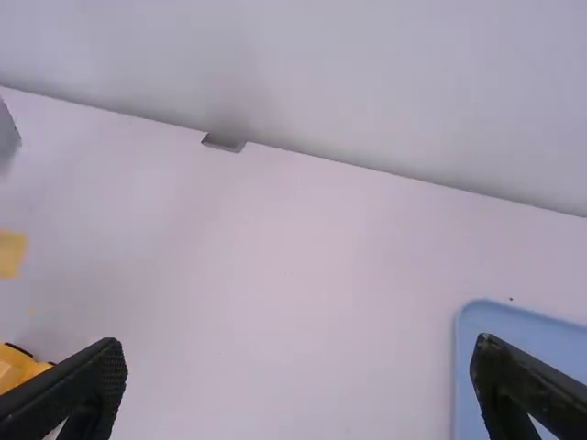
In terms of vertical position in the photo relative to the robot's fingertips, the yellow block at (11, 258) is further up.
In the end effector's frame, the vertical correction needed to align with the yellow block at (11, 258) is 1.7 in down.
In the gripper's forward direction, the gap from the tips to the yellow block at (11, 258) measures 4.7 in.
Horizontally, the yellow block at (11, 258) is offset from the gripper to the left.
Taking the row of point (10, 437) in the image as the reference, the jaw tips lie above it.
